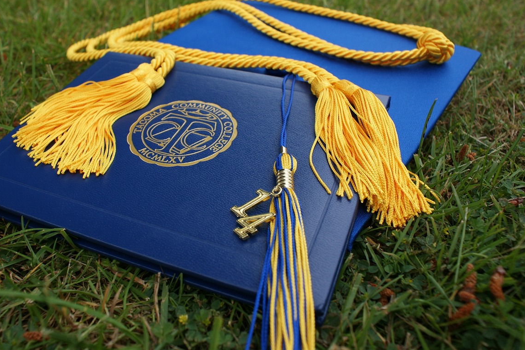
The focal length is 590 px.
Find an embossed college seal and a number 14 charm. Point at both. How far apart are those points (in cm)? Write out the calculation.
Embossed college seal: pixel (181, 132), depth: about 34.9 cm
Number 14 charm: pixel (256, 218), depth: about 29.5 cm
Offset across the image: about 6.1 cm
Depth offset = 34.9 - 29.5 = 5.4 cm
Distance = sqrt(offset across the image^2 + depth offset^2) = sqrt(6.1^2 + 5.4^2) = 8.1 cm
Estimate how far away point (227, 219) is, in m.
0.301
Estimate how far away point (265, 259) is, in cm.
28.4
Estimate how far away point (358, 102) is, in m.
0.345
